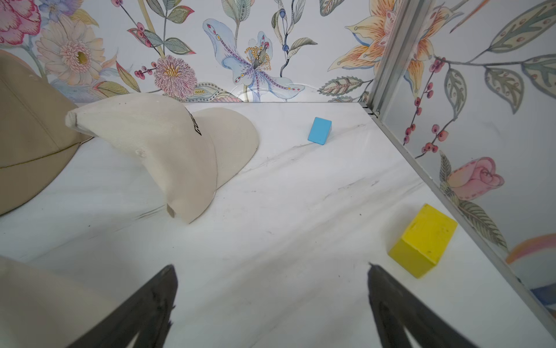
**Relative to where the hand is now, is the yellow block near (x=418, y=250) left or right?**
right

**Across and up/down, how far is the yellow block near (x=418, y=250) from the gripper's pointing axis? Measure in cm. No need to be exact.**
right: 13 / down: 5

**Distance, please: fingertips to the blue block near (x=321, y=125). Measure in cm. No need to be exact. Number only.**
27

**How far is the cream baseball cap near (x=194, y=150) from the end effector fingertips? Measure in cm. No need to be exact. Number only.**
16

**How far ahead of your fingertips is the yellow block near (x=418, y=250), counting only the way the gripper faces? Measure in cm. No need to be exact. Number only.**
6

